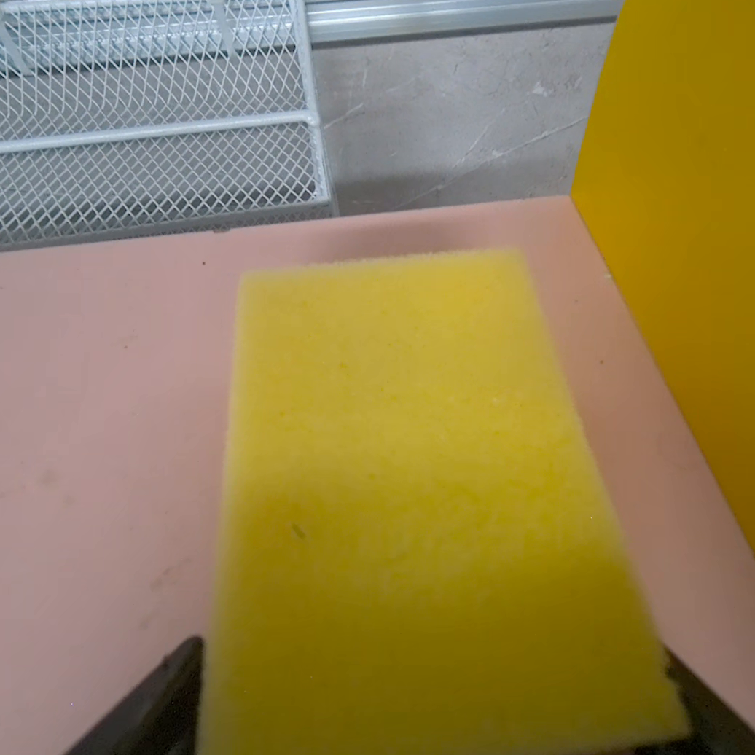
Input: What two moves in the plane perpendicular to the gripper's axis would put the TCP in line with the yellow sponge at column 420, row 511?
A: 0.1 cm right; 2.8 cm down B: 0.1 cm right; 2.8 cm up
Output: B: 0.1 cm right; 2.8 cm up
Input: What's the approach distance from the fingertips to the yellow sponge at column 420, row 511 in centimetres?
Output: 0.8 cm
